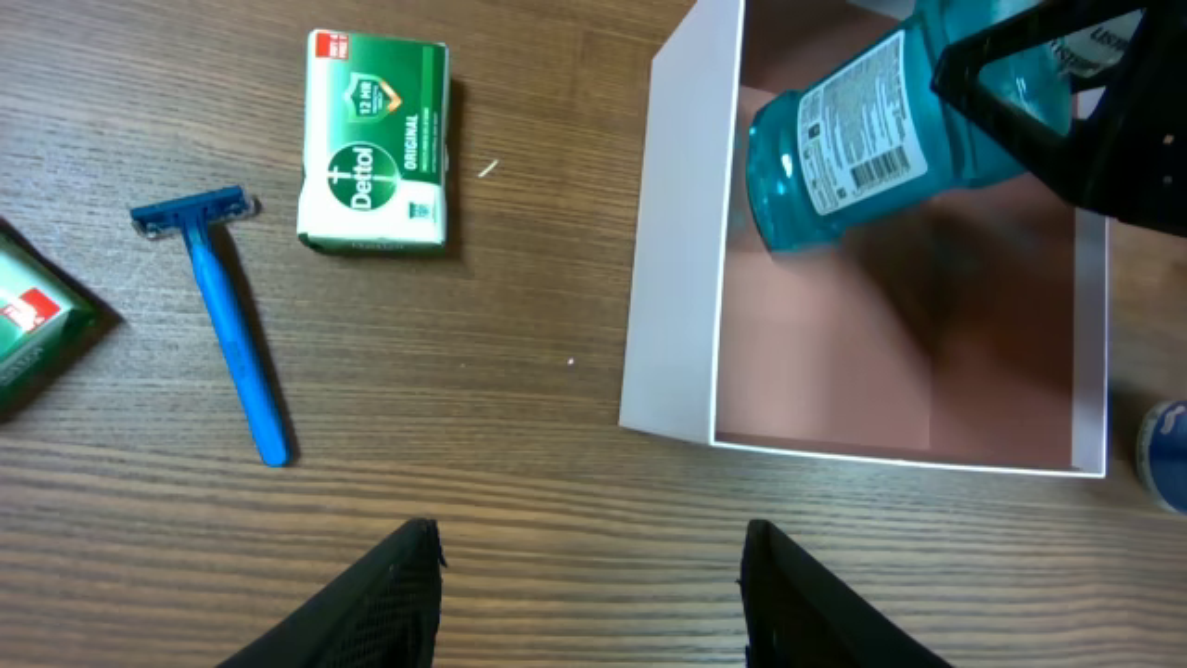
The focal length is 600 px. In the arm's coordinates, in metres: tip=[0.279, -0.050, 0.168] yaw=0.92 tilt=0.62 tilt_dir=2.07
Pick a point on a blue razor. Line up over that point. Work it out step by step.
Blue razor: at (188, 214)
Where the gripper would land: (478, 449)
Offset right in the image: about -0.116 m
Offset up in the image: about 0.094 m
Image right, in the arm's axes = (cos(yaw), sin(yaw)) = (cos(0.92), sin(0.92)) = (0.606, 0.796)
Image up, in the arm's axes = (-sin(yaw), cos(yaw)) = (-0.796, 0.606)
Move = offset right * image right + offset up * image up = -0.116 * (0.606, 0.796) + 0.094 * (-0.796, 0.606) = (-0.145, -0.035) m
Target = tip + move = (0.279, -0.050) + (-0.145, -0.035) = (0.134, -0.085) m
Length of the move = sqrt((-0.145)^2 + (-0.035)^2) = 0.149 m
Lined up before the move (within 0.02 m)? 0.149 >= 0.02, so no
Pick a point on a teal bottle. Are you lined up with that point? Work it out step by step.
Teal bottle: at (863, 147)
Where the gripper would land: (478, 449)
Offset right in the image: about 0.142 m
Offset up in the image: about 0.126 m
Image right, in the arm's axes = (cos(yaw), sin(yaw)) = (cos(0.92), sin(0.92)) = (0.606, 0.796)
Image up, in the arm's axes = (-sin(yaw), cos(yaw)) = (-0.796, 0.606)
Move = offset right * image right + offset up * image up = 0.142 * (0.606, 0.796) + 0.126 * (-0.796, 0.606) = (-0.014, 0.189) m
Target = tip + move = (0.279, -0.050) + (-0.014, 0.189) = (0.265, 0.139) m
Length of the move = sqrt((-0.014)^2 + 0.189^2) = 0.190 m
Lined up (within 0.02 m)? 0.190 >= 0.02, so no
